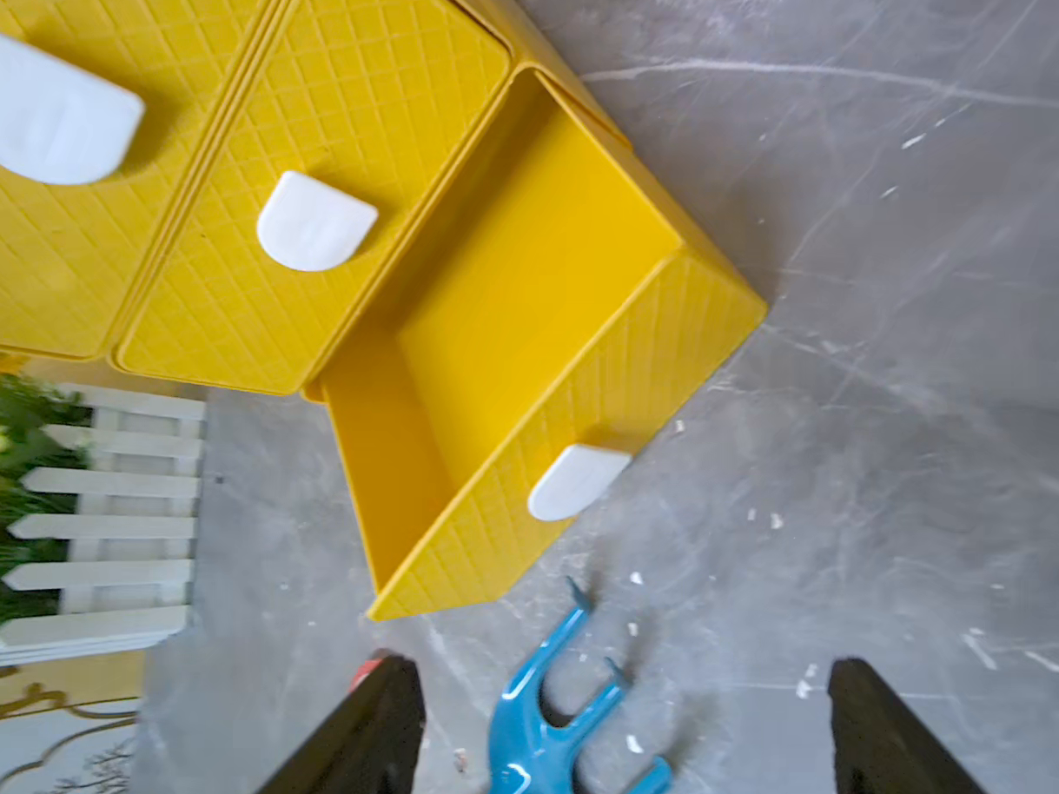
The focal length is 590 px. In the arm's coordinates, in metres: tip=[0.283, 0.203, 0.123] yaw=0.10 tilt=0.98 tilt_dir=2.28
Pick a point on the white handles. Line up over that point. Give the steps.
White handles: at (45, 109)
Where the gripper would land: (861, 622)
Gap right in the picture ≈ -0.139 m
Gap up in the picture ≈ 0.126 m
Picture right, in the arm's axes = (cos(yaw), sin(yaw)) = (cos(0.10), sin(0.10)) = (0.995, 0.100)
Picture up, in the arm's axes = (-sin(yaw), cos(yaw)) = (-0.100, 0.995)
Move = gap right · picture right + gap up · picture up = -0.139 · (0.995, 0.100) + 0.126 · (-0.100, 0.995) = (-0.151, 0.111) m
Target = tip + move = (0.283, 0.203) + (-0.151, 0.111) = (0.132, 0.314) m
Length of the move = √((-0.151)² + 0.111²) = 0.187 m
Lined up to begin with (within 0.02 m)? 0.187 ≥ 0.02, so no
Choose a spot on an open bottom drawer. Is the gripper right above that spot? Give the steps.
Open bottom drawer: at (527, 299)
Where the gripper would land: (861, 622)
Gap right in the picture ≈ -0.151 m
Gap up in the picture ≈ 0.134 m
Picture right, in the arm's axes = (cos(yaw), sin(yaw)) = (cos(0.10), sin(0.10)) = (0.995, 0.100)
Picture up, in the arm's axes = (-sin(yaw), cos(yaw)) = (-0.100, 0.995)
Move = gap right · picture right + gap up · picture up = -0.151 · (0.995, 0.100) + 0.134 · (-0.100, 0.995) = (-0.164, 0.118) m
Target = tip + move = (0.283, 0.203) + (-0.164, 0.118) = (0.119, 0.321) m
Length of the move = √((-0.164)² + 0.118²) = 0.202 m
Lined up (within 0.02 m)? 0.202 ≥ 0.02, so no
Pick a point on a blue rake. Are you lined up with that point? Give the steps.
Blue rake: at (563, 770)
Where the gripper would land: (861, 622)
Gap right in the picture ≈ -0.118 m
Gap up in the picture ≈ -0.060 m
Picture right, in the arm's axes = (cos(yaw), sin(yaw)) = (cos(0.10), sin(0.10)) = (0.995, 0.100)
Picture up, in the arm's axes = (-sin(yaw), cos(yaw)) = (-0.100, 0.995)
Move = gap right · picture right + gap up · picture up = -0.118 · (0.995, 0.100) + (-0.060) · (-0.100, 0.995) = (-0.111, -0.071) m
Target = tip + move = (0.283, 0.203) + (-0.111, -0.071) = (0.172, 0.132) m
Length of the move = √((-0.111)² + (-0.071)²) = 0.132 m
Lined up (within 0.02 m)? 0.132 ≥ 0.02, so no
